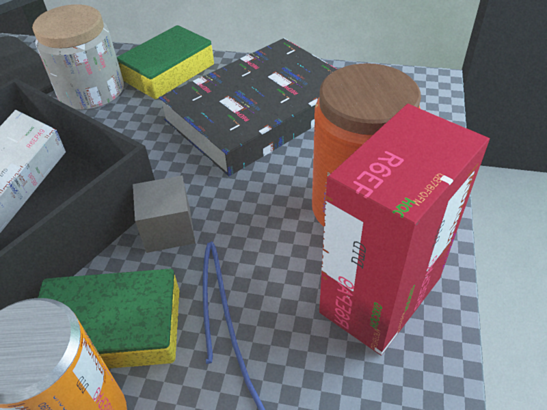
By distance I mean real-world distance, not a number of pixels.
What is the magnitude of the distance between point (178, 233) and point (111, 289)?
0.083m

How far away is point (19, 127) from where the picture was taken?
482mm

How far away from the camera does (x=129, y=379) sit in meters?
0.410

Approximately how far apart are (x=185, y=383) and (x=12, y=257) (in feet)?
0.553

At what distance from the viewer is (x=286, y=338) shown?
43.0 centimetres

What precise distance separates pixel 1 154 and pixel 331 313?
32.3cm

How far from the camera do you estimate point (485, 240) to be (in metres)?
1.493

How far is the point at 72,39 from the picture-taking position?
577 mm

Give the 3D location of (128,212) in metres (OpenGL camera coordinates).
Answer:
(-0.140, -0.007, -0.505)

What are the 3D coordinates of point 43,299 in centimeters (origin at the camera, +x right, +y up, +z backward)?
(-14.1, -5.8, -32.1)

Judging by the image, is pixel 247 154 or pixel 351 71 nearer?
pixel 351 71

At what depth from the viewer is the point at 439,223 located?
13.70 inches

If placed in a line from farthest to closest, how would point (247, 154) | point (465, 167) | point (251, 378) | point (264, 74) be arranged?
point (264, 74)
point (247, 154)
point (251, 378)
point (465, 167)

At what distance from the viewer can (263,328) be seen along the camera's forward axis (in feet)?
1.432

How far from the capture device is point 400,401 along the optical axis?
392 millimetres

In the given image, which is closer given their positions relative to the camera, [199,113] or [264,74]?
[199,113]

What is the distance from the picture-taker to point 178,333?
43.6 centimetres

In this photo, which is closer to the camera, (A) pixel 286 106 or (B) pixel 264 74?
(A) pixel 286 106

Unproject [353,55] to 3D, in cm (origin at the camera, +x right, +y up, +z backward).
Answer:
(33.3, 61.9, -216.2)

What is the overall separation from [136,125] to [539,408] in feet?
3.558

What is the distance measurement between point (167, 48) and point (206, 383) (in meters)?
0.439

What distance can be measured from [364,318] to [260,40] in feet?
6.681

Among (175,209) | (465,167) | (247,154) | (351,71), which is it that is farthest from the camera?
(247,154)
